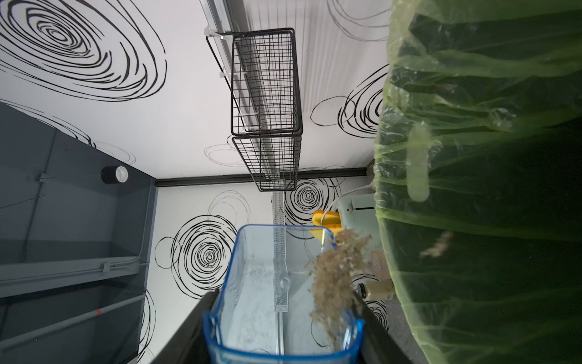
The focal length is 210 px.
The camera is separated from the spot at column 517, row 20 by 4.6 inches.
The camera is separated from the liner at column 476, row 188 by 6.8 inches.
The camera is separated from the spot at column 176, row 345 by 2.5 inches.
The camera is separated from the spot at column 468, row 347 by 4.4 inches.
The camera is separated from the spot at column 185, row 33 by 12.5 inches.
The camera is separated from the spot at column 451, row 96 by 6.0 inches.
